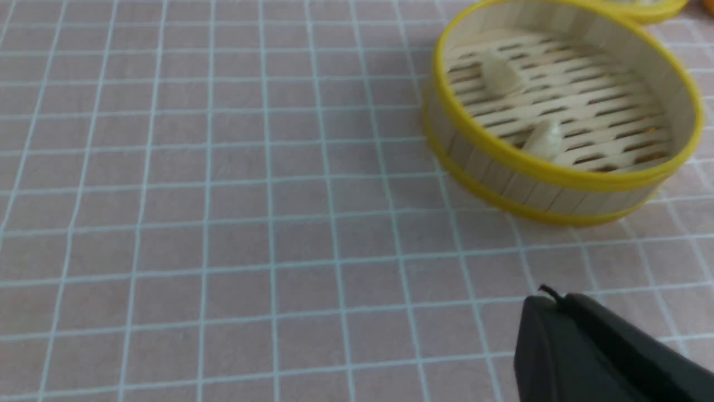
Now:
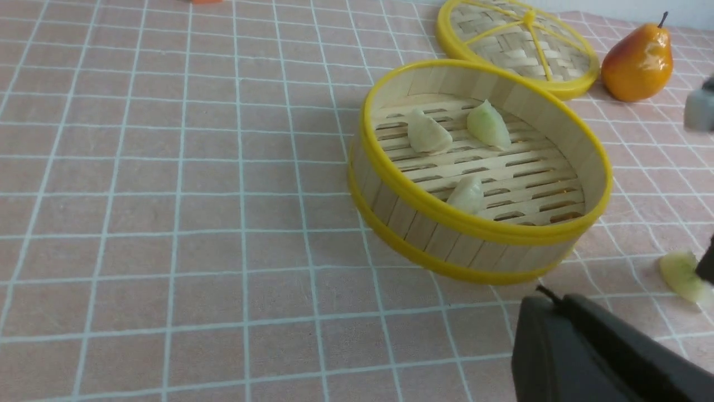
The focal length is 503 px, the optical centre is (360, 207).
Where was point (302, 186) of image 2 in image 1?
[379, 132]
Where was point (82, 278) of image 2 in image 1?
[195, 222]
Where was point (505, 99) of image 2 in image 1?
[587, 29]
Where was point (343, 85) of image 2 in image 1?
[414, 22]
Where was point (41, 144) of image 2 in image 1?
[142, 100]
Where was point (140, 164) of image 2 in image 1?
[231, 115]
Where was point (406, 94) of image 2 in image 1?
[481, 31]
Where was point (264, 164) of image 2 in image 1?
[343, 110]
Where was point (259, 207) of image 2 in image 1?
[340, 153]
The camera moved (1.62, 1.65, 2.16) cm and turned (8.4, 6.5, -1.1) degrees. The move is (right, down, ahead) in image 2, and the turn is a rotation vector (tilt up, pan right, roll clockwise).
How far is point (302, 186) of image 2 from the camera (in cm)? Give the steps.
In image 1: (379, 132)
Lens distortion: small
Corrected for the turn = (379, 132) rotated by (-8.4, -6.5, 1.1) degrees = (323, 206)
Shift in x = 323 − 302 = 21 px
Pixels from centre = 323 − 360 = -37 px
Depth = (focal length × move right − pixels from centre × move ahead) / shift = (503 × 1.62 − (-37) × 2.16) / 21 = (814.86 − (-79.92)) / 21 = 894.78 / 21 = 42.6 cm
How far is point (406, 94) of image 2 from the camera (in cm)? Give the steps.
In image 1: (481, 31)
Lens distortion: small
Corrected for the turn = (481, 31) rotated by (-8.4, -6.5, 1.1) degrees = (421, 115)
Shift in y = 115 − 94 = 21 px
Pixels from centre = 115 − 207 = -92 px
Depth = (focal length × move down − pixels from centre × move ahead) / shift = (503 × 1.65 − (-92) × 2.16) / 21 = (829.95 − (-198.72)) / 21 = 1028.67 / 21 = 49.0 cm
